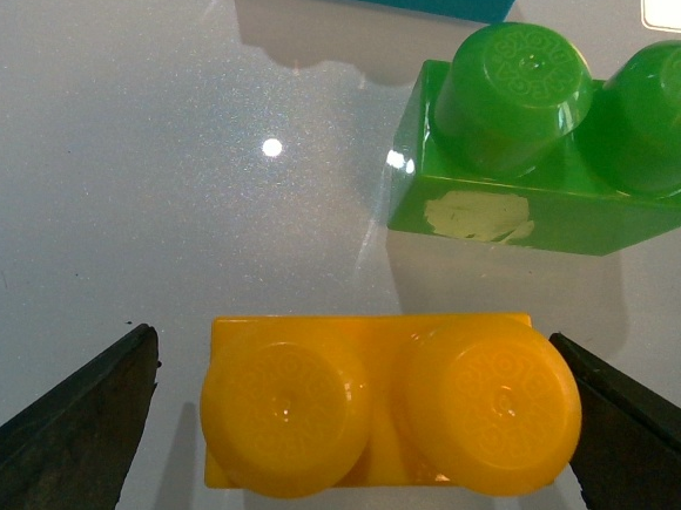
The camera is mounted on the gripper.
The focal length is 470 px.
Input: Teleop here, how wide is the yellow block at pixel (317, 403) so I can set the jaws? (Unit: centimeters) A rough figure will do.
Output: about 3 centimeters
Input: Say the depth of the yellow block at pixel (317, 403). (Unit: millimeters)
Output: about 66 millimeters
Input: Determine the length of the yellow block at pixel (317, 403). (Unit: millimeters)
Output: about 55 millimeters
